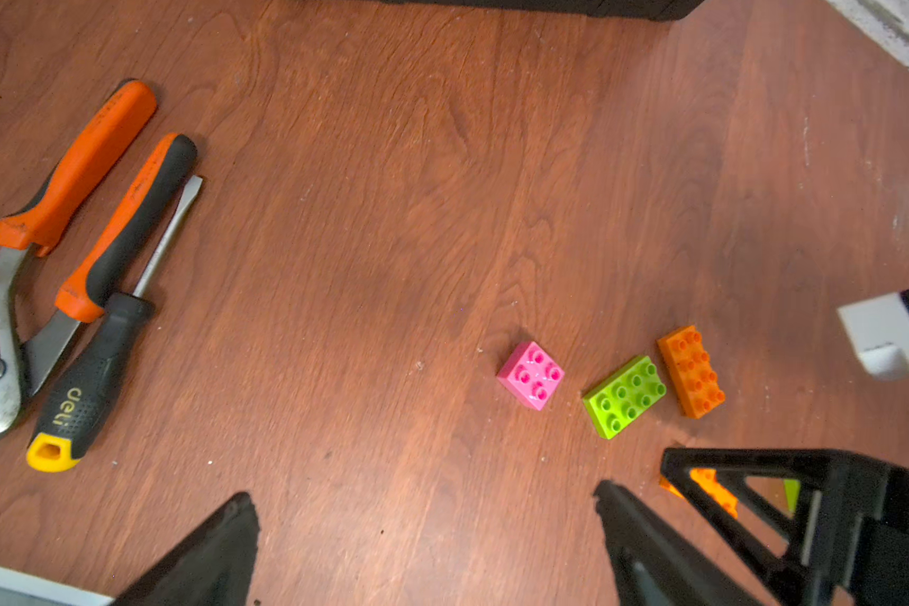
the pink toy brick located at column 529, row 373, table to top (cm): 2.1
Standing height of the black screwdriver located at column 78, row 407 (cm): 2.6
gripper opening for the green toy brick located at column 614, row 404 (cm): 3.8
